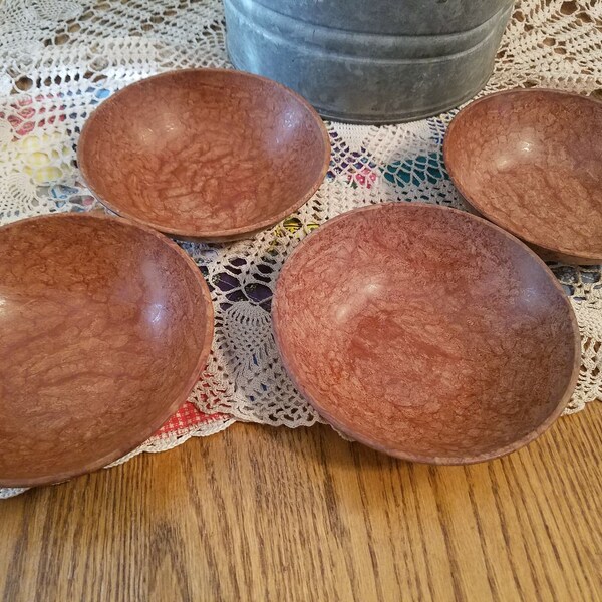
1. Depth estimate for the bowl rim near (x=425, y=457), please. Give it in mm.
374 millimeters
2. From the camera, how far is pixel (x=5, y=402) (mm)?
428 millimeters
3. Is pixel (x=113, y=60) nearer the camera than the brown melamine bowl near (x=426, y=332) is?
no
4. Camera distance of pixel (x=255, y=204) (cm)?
51.5 centimeters
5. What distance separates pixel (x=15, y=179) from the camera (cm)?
52.2 centimeters
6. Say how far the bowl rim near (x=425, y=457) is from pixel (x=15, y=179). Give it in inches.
11.5 inches
